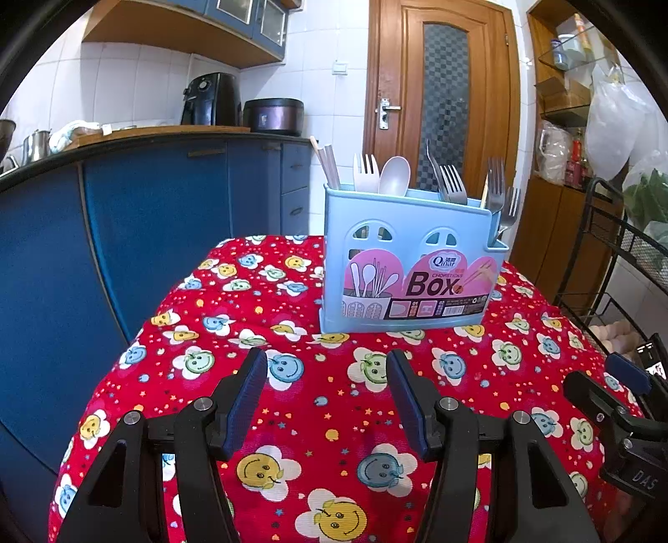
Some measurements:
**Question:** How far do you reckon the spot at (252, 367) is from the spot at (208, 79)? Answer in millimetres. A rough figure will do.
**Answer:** ~1070 mm

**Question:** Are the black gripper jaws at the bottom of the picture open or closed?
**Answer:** The gripper jaws are open.

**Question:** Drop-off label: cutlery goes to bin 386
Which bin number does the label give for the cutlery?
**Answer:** The label says the cutlery goes to bin 386.

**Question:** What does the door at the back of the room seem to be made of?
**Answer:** It seems to be made of wood with a textured glass panel.

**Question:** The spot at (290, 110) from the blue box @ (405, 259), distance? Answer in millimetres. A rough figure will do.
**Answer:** ~1162 mm

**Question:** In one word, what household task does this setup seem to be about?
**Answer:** Organizing

